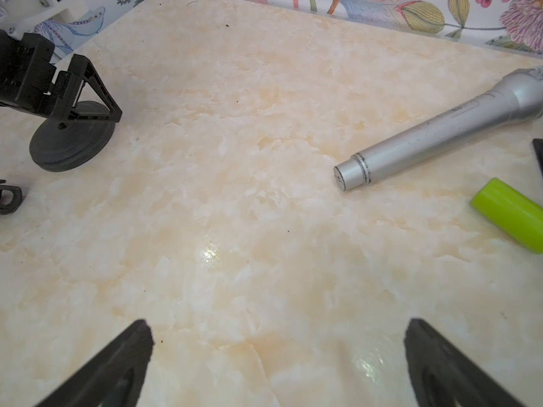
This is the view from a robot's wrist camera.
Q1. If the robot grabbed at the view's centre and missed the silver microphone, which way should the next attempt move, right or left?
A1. Right.

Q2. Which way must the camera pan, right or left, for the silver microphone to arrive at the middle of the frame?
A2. Right.

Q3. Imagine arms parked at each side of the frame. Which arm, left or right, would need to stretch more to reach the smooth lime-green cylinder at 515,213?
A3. Left.

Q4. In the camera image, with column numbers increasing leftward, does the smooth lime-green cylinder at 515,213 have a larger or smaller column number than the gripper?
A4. Smaller.

